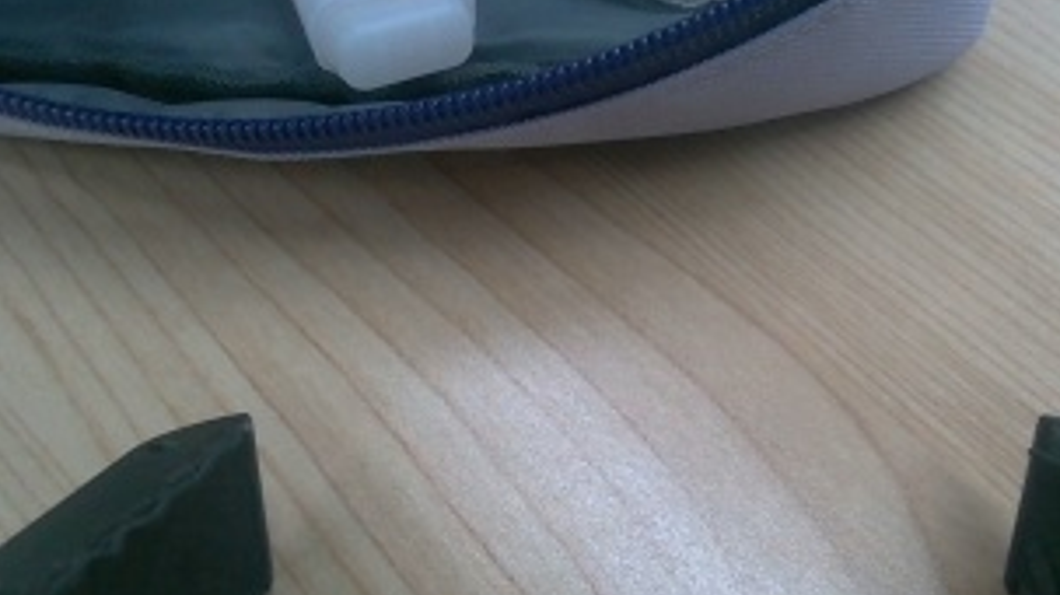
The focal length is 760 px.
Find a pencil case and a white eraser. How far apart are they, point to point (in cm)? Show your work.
Pencil case: at (120, 61), depth ≈ 12.2 cm
White eraser: at (386, 26), depth ≈ 10.5 cm
Difference in the image plane ≈ 4.8 cm
Depth difference = 12.2 - 10.5 = 1.7 cm
Straight-line distance = √(difference in the image plane² + depth difference²) = √(4.8² + 1.7²) = 5.1 cm
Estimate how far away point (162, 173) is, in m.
0.127
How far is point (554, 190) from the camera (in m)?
0.124
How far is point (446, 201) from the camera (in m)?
0.123
